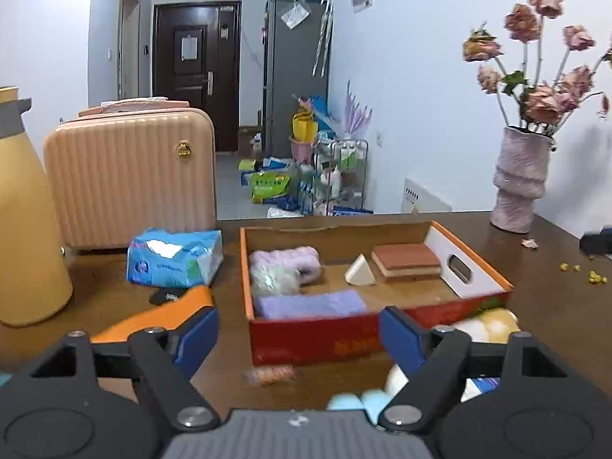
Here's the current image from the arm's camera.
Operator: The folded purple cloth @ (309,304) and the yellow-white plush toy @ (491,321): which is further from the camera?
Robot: the folded purple cloth
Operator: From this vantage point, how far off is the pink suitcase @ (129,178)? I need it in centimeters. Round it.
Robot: roughly 53 cm
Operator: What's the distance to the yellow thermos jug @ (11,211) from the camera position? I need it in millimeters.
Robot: roughly 340 mm
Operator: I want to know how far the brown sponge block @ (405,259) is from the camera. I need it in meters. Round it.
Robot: roughly 0.54 m
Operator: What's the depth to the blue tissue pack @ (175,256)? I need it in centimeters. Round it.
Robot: roughly 49 cm
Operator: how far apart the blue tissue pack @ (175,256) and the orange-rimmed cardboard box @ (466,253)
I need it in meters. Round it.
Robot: roughly 0.43 m
